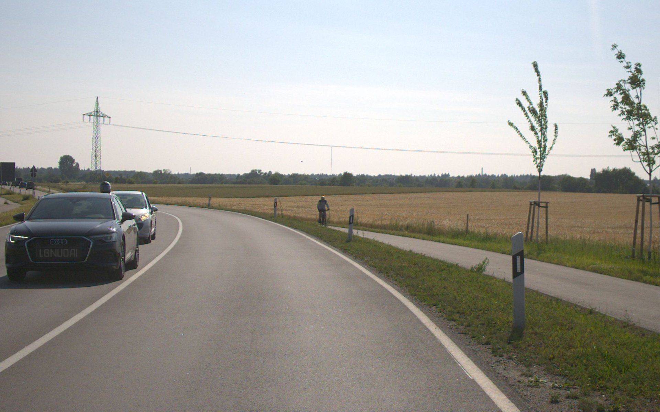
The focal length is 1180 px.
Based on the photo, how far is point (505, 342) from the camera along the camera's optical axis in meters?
11.5

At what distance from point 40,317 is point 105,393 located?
5.20 meters

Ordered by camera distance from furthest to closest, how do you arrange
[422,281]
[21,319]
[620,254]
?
[620,254] > [422,281] > [21,319]

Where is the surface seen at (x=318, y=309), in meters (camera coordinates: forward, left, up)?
(14.72, 0.11, -1.33)

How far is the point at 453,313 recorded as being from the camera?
1417cm

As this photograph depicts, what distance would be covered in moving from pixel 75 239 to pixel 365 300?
549 cm

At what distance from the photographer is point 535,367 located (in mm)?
10008

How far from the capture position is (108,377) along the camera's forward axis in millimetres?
9427

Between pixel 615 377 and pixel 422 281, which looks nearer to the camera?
pixel 615 377

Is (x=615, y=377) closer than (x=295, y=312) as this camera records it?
Yes

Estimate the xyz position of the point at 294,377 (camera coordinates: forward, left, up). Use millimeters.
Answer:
(9382, 263, -1392)

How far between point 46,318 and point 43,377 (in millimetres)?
4306

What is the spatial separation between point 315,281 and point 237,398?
10541 mm

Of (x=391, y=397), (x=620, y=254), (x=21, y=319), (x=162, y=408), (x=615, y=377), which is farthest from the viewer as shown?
(x=620, y=254)

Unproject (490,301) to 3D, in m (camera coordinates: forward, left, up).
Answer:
(15.44, -2.12, -1.30)

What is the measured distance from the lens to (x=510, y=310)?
14.2m

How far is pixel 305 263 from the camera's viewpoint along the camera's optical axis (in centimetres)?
2365

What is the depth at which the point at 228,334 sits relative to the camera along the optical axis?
12074 mm

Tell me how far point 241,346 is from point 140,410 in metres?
3.22

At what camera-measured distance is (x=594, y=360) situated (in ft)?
33.6

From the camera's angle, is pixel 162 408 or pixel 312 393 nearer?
pixel 162 408

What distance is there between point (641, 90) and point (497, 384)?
78.4ft

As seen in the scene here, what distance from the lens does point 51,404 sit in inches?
322
